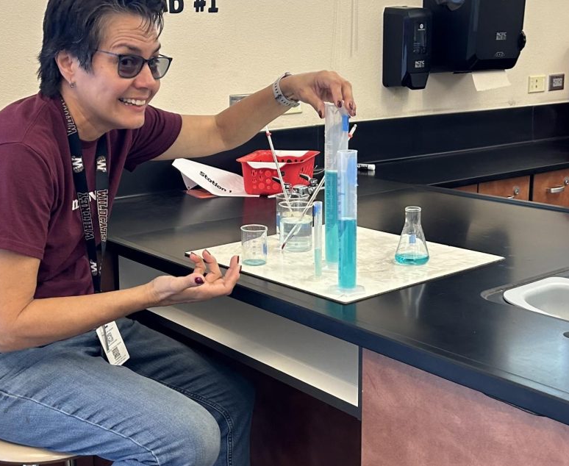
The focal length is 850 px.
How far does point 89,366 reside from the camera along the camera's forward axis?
1.62 meters

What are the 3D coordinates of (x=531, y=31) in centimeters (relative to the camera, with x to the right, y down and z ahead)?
(104, -85, 360)

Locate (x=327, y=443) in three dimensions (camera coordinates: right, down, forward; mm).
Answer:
(101, 493, 1980)

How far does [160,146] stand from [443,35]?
150 centimetres

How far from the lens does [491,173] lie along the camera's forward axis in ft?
9.43

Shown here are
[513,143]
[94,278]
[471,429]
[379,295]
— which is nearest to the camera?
[471,429]

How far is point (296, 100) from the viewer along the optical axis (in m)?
2.07

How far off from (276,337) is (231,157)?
117 centimetres

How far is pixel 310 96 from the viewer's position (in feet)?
6.56

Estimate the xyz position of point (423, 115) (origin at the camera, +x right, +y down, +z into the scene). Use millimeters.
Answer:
(537, -451, 3290)

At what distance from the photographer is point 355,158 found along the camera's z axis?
1475 millimetres

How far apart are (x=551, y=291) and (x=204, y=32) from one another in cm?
153

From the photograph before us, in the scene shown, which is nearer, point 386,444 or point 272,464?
point 386,444

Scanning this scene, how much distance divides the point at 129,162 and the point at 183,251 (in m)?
0.35

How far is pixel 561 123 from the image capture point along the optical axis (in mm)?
3839

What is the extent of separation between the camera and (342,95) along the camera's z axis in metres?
1.90

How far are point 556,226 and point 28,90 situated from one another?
4.67ft

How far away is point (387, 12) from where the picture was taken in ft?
10.1

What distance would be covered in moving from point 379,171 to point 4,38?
52.1 inches

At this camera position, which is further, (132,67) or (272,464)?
(272,464)

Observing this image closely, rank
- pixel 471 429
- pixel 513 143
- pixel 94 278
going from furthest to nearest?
pixel 513 143, pixel 94 278, pixel 471 429

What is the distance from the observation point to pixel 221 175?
257cm

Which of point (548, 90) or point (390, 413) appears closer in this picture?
point (390, 413)
